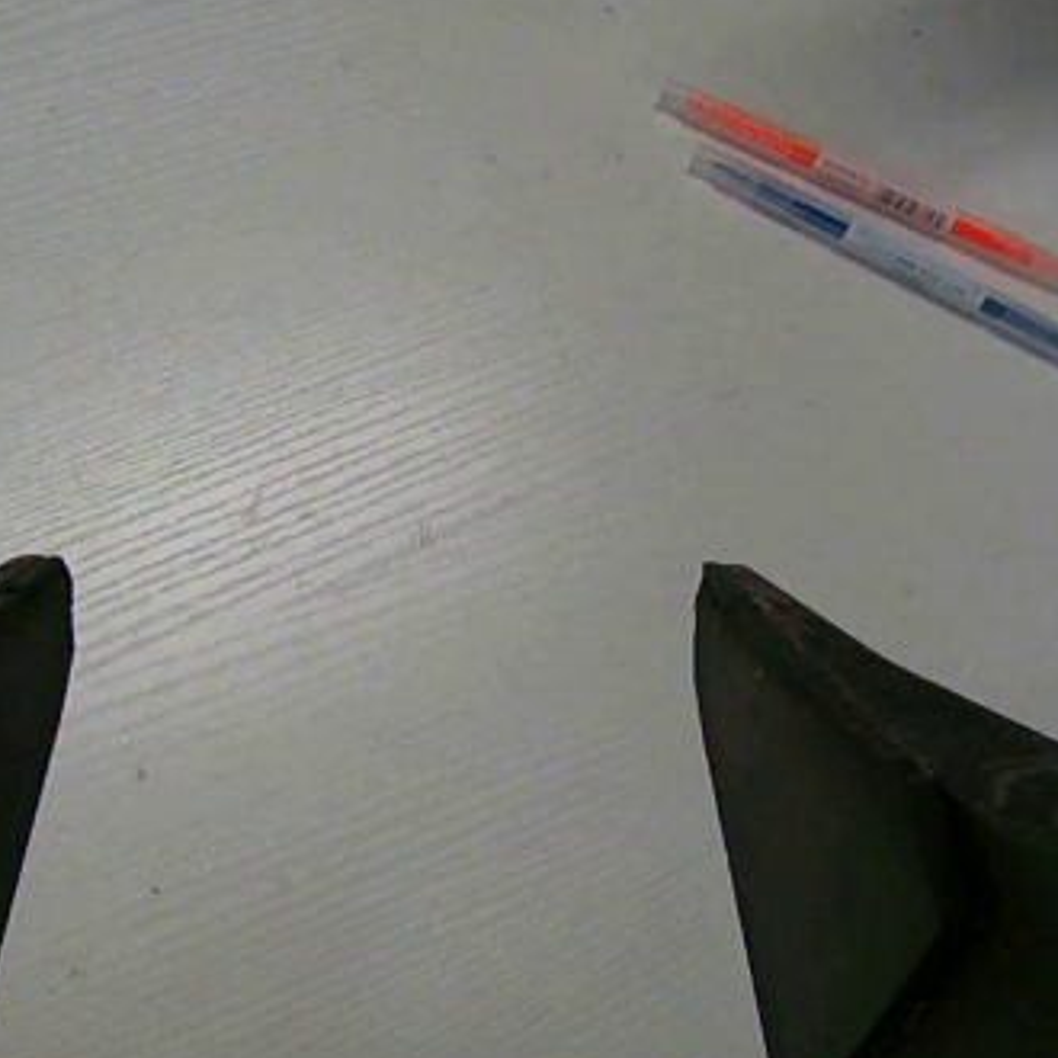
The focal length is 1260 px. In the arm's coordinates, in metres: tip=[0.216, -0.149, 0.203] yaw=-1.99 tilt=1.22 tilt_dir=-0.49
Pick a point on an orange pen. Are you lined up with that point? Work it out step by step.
Orange pen: pixel (690, 107)
Where the gripper would land if it went straight down: (279, 748)
Gap right in the picture ≈ 0.123 m
Gap up in the picture ≈ 0.200 m
Picture right, in the arm's axes = (cos(yaw), sin(yaw)) = (cos(-1.99), sin(-1.99)) = (-0.407, -0.913)
Picture up, in the arm's axes = (-sin(yaw), cos(yaw)) = (0.913, -0.407)
Move = gap right * picture right + gap up * picture up = 0.123 * (-0.407, -0.913) + 0.200 * (0.913, -0.407) = (0.133, -0.194) m
New position = tip + move = (0.216, -0.149) + (0.133, -0.194) = (0.349, -0.343) m
Length of the move = sqrt(0.133^2 + (-0.194)^2) = 0.235 m
Lined up (within 0.02 m)? 0.235 >= 0.02, so no
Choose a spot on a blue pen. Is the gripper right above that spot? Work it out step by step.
Blue pen: pixel (771, 193)
Where the gripper would land if it went straight down: (279, 748)
Gap right in the picture ≈ 0.147 m
Gap up in the picture ≈ 0.172 m
Picture right, in the arm's axes = (cos(yaw), sin(yaw)) = (cos(-1.99), sin(-1.99)) = (-0.407, -0.913)
Picture up, in the arm's axes = (-sin(yaw), cos(yaw)) = (0.913, -0.407)
Move = gap right * picture right + gap up * picture up = 0.147 * (-0.407, -0.913) + 0.172 * (0.913, -0.407) = (0.097, -0.204) m
New position = tip + move = (0.216, -0.149) + (0.097, -0.204) = (0.313, -0.353) m
Length of the move = sqrt(0.097^2 + (-0.204)^2) = 0.226 m
Lined up (within 0.02 m)? 0.226 >= 0.02, so no
